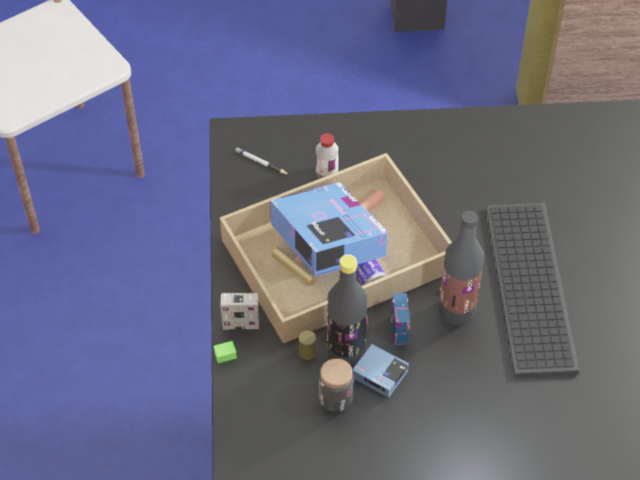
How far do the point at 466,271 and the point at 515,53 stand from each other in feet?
7.001

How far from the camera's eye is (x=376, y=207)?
2859 mm

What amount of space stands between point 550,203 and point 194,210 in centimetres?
149.8

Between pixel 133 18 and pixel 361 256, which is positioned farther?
pixel 133 18

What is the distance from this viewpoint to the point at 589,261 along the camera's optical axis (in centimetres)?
277.0

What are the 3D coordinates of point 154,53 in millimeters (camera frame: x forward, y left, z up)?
(4505, 570, 643)

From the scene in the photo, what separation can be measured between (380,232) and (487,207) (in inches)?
12.66

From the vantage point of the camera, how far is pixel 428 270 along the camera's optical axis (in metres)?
2.702

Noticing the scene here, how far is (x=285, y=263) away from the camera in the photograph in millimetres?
2739

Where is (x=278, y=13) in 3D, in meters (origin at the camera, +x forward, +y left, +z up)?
(4.631, 0.147, 0.803)

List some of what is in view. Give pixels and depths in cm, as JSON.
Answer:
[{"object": "keyboard", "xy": [531, 291], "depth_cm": 270.0}, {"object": "box", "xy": [240, 311], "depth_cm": 261.4}]

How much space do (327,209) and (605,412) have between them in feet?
2.268

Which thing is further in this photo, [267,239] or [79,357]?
[79,357]

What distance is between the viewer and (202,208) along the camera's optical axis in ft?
13.366

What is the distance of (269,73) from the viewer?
14.581ft

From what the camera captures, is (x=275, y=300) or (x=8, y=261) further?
(x=8, y=261)

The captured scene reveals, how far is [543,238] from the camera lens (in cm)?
278.8

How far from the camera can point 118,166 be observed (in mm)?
4183
